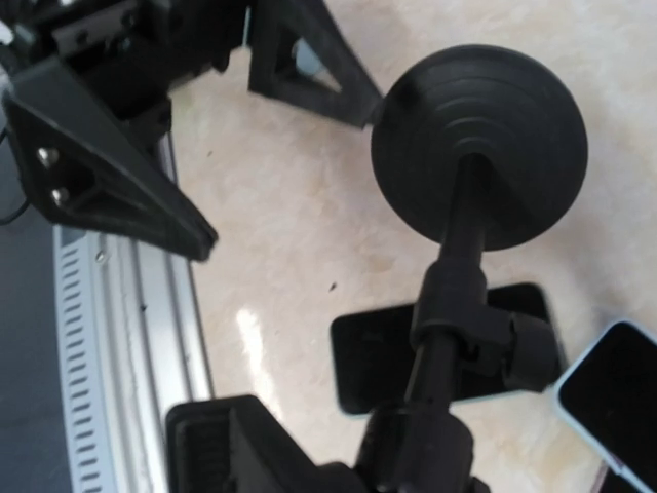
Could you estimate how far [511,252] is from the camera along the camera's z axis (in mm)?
352

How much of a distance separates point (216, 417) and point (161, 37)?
144 millimetres

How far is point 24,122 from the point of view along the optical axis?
14.3cm

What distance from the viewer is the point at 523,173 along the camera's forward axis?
24.3cm

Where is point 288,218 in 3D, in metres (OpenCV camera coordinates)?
(-0.027, -0.022, 0.405)

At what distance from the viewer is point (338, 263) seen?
1.245 feet

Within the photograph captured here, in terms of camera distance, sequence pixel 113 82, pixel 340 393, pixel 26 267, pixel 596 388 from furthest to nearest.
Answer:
pixel 26 267 > pixel 340 393 > pixel 596 388 > pixel 113 82

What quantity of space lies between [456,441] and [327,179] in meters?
0.315

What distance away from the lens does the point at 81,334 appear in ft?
1.331

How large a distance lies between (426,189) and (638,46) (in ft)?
0.931

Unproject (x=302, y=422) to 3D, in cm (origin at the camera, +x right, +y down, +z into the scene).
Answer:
(-1.4, 11.7, 34.0)

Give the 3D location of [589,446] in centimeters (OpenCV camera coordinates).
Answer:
(16.4, 12.3, 29.1)

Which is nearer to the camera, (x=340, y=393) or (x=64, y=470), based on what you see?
(x=340, y=393)

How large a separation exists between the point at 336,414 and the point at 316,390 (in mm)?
21

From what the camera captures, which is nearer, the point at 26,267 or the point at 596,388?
the point at 596,388

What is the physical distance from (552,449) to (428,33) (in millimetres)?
355

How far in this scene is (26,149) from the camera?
6.11 inches

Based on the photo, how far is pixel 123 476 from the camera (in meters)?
0.350

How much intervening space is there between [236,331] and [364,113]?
0.219m

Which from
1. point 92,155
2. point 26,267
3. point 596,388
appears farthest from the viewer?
point 26,267

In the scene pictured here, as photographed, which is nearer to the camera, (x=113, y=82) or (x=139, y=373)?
(x=113, y=82)

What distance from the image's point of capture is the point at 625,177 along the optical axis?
1.155 ft

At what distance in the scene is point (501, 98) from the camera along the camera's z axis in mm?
226
